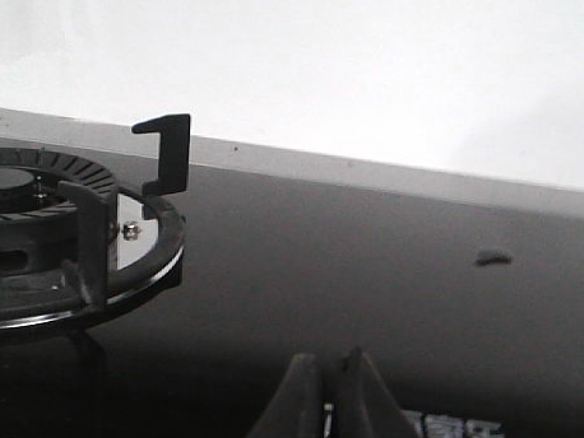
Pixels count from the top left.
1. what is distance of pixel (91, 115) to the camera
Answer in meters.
I'd say 0.569 meters.
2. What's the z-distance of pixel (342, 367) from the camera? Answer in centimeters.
That's 27.4 centimeters.
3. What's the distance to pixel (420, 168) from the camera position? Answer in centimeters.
56.3 centimeters, roughly.
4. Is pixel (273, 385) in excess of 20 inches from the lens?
Nope.
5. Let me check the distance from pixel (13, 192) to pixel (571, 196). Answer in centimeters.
Looks like 44.3 centimeters.
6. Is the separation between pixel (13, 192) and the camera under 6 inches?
Nope.
